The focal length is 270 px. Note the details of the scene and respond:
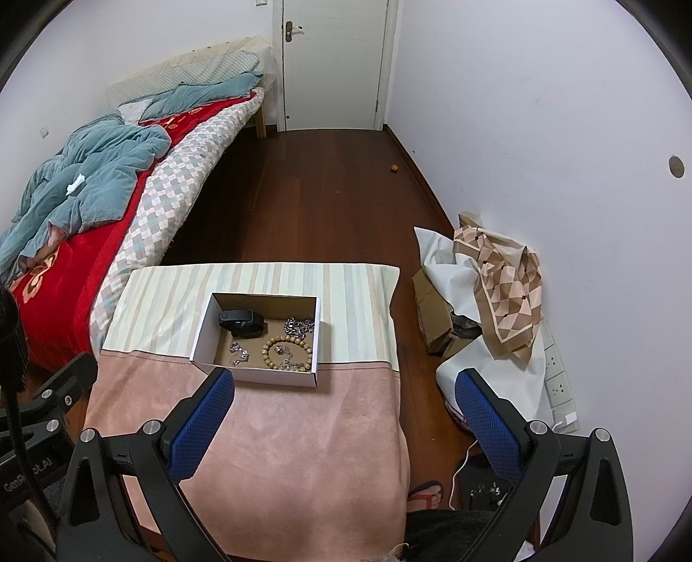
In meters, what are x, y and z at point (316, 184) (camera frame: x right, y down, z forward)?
(-0.169, -0.654, 1.500)

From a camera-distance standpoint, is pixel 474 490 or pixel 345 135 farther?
pixel 345 135

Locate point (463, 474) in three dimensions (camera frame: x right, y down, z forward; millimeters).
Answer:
(381, 578, 644)

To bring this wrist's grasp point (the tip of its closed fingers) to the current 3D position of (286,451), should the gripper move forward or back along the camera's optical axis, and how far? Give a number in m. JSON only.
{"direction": "forward", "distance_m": 0.201}

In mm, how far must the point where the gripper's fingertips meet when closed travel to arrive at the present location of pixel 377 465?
293

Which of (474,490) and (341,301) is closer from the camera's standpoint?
(341,301)

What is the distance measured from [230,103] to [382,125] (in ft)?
4.630

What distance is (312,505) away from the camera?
0.934 feet

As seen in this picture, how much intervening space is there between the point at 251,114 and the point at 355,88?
3.330 feet

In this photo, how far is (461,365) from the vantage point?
2.461 feet

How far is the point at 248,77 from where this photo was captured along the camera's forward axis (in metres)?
1.352

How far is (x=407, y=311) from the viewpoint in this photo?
1.022 m

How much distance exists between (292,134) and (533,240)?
81.48 inches

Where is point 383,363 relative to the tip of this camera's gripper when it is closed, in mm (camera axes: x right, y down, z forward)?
(62, 77, 292)

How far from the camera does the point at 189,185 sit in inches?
28.50

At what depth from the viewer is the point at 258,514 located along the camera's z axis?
26.7 cm

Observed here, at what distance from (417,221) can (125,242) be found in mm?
1299

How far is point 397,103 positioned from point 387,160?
546 millimetres

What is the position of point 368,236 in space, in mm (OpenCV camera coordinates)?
(115, -272, 1254)

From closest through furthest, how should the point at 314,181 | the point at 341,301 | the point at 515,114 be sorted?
1. the point at 341,301
2. the point at 515,114
3. the point at 314,181

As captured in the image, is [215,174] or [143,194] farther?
[215,174]

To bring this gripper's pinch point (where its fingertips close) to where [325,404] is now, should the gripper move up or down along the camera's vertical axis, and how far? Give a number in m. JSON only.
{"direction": "down", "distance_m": 0.131}

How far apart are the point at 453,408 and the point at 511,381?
7.73 inches

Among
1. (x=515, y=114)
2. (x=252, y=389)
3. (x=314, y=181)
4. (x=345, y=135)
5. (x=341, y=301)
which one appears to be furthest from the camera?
(x=345, y=135)

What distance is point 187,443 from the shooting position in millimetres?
64

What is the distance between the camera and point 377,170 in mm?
1650

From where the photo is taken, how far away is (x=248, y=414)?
1.174 feet
